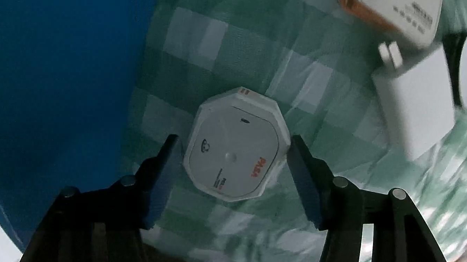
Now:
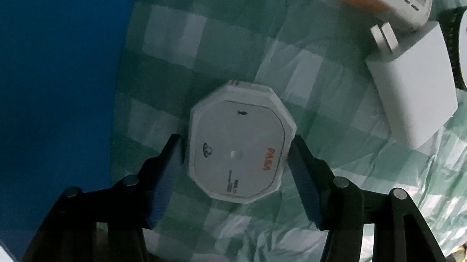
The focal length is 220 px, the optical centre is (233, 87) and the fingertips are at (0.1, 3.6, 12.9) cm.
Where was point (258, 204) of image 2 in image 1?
[260, 203]
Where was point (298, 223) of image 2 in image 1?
[296, 224]
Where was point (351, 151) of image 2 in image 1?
[352, 158]
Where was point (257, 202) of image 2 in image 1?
[259, 201]
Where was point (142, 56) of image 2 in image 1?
[163, 54]
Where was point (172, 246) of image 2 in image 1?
[173, 240]
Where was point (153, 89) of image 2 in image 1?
[171, 87]
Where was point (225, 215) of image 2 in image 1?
[228, 212]
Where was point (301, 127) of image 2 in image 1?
[307, 132]
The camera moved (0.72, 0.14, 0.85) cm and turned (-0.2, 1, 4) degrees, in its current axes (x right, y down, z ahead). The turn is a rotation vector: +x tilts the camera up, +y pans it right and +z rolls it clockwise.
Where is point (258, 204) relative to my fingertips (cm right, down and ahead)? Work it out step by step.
In image 1: (260, 203)
Lens distortion: too large to triangulate
Depth ≈ 15.3 cm
Right of the camera ≈ 2.0 cm
Down from the camera ≈ 9.1 cm
Offset = (right, down, depth) - fingertips = (2.0, 9.1, 15.3) - (0.1, 3.6, 12.9) = (1.9, 5.5, 2.4) cm
If I closed now, would that point be between the fingertips? no
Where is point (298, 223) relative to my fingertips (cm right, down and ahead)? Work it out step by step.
In image 1: (296, 224)
Lens distortion: too large to triangulate
Depth ≈ 15.5 cm
Right of the camera ≈ 5.6 cm
Down from the camera ≈ 11.7 cm
Offset = (right, down, depth) - fingertips = (5.6, 11.7, 15.5) - (0.1, 3.6, 12.9) = (5.5, 8.1, 2.6) cm
If I closed now, would that point be between the fingertips? no
